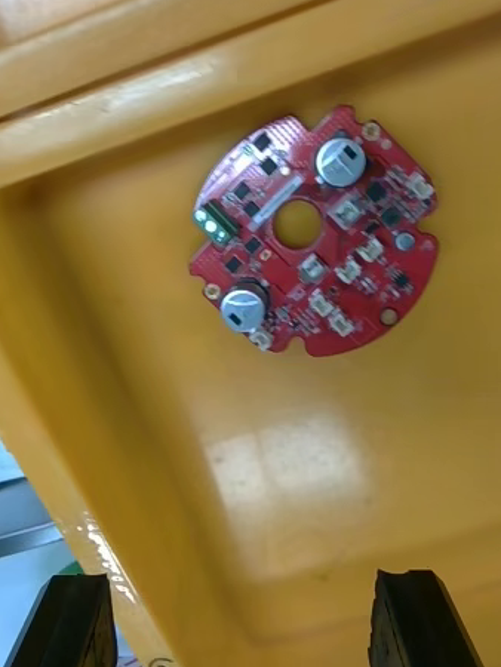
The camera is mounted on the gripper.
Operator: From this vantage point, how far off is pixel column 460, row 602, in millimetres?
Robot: The depth is 307 millimetres.
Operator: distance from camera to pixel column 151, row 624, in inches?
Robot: 9.0 inches.
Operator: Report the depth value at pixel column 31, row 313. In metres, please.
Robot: 0.201 metres.
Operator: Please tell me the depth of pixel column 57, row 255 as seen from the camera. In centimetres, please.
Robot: I'd say 22.7 centimetres.
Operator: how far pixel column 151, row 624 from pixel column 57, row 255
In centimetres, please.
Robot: Roughly 14.9 centimetres.
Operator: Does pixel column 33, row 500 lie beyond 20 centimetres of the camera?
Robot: yes
